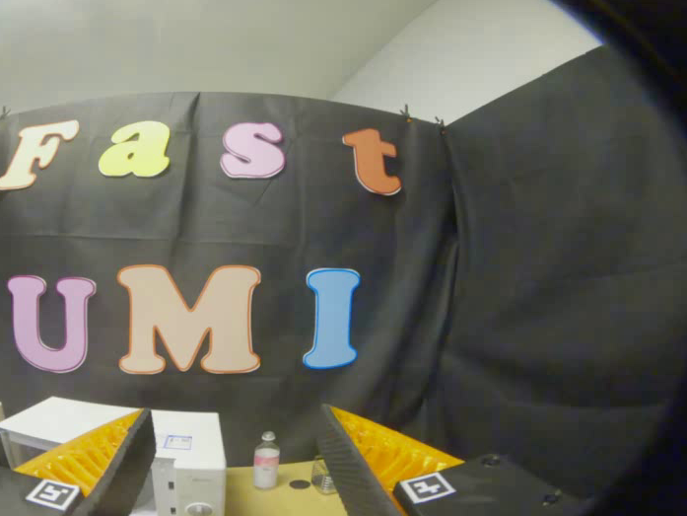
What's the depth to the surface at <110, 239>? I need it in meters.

It's roughly 0.631 m from the lens.

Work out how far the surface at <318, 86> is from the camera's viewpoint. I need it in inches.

Close to 81.0 in.

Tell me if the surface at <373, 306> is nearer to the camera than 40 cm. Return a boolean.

False

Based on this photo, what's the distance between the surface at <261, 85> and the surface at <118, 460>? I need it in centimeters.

Around 242.9 cm, point to point.

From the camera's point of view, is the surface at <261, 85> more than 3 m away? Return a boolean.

False

